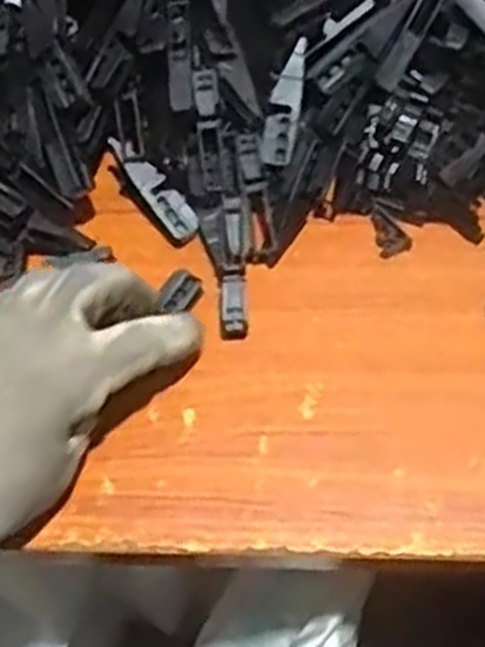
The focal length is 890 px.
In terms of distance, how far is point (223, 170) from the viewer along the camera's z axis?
1.513ft

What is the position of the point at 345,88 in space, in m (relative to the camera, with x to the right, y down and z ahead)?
(0.054, -0.124, 0.467)

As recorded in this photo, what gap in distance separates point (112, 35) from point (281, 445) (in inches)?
9.04

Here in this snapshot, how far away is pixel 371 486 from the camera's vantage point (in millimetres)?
409

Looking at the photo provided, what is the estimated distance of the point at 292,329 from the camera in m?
0.448

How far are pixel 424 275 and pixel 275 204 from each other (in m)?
0.085

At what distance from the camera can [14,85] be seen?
1.499ft

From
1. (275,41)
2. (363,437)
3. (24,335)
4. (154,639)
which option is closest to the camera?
(24,335)

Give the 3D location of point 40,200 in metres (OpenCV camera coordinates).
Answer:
(-0.105, -0.064, 0.459)

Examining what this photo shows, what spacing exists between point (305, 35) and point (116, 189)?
131 mm

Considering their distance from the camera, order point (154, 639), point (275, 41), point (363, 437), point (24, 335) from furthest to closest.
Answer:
point (154, 639) > point (275, 41) > point (363, 437) > point (24, 335)

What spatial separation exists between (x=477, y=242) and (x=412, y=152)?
0.192ft

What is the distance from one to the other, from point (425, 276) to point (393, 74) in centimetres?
10.9

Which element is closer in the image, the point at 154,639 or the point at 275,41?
the point at 275,41

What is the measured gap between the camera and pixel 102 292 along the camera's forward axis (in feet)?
1.303

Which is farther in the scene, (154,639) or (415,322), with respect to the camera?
(154,639)

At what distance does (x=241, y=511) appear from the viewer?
0.409 m

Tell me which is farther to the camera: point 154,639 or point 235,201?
point 154,639

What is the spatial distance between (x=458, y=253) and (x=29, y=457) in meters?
0.242

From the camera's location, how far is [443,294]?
17.95 inches

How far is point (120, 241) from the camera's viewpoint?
47.2 cm

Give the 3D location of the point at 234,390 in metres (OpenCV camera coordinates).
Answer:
(-0.004, 0.033, 0.435)

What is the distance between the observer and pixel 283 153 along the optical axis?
465mm
